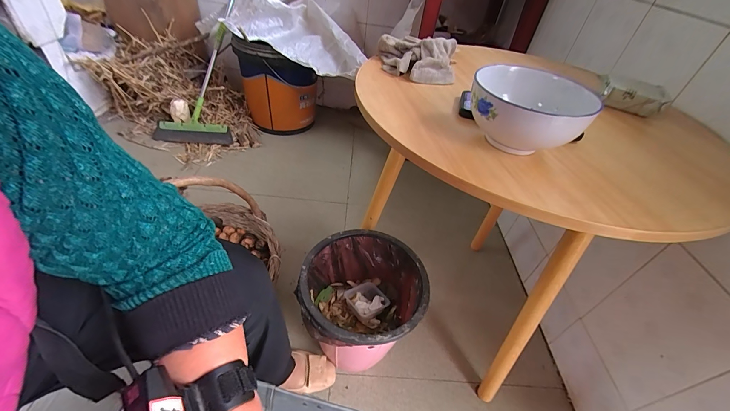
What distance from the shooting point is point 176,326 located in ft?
0.88

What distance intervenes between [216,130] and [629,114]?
1.44 m

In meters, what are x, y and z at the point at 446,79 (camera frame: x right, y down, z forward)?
(0.142, -0.219, 0.538)

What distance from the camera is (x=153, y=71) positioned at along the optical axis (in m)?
1.46

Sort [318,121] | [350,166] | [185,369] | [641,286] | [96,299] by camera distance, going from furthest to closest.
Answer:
1. [318,121]
2. [350,166]
3. [641,286]
4. [96,299]
5. [185,369]

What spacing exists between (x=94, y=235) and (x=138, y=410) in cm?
13.3

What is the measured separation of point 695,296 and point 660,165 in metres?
0.29

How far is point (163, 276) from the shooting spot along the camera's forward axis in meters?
0.28

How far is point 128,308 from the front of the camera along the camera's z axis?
0.925 feet

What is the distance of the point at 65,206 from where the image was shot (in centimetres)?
19.8

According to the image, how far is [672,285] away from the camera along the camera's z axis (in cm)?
56.6

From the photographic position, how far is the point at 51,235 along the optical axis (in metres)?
0.20

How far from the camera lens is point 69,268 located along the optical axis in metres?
0.23

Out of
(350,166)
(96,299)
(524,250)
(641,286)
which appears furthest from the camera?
(350,166)

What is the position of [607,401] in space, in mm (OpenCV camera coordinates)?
(529, 427, 675)

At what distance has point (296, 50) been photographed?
128.4cm

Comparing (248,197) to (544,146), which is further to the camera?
(248,197)

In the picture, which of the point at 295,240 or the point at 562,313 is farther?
the point at 295,240

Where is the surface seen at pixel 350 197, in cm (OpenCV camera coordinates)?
(-6.0, -3.4, 126.0)

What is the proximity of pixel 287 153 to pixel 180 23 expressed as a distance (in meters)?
0.83

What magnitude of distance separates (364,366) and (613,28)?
111.6cm

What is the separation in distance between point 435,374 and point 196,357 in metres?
0.68
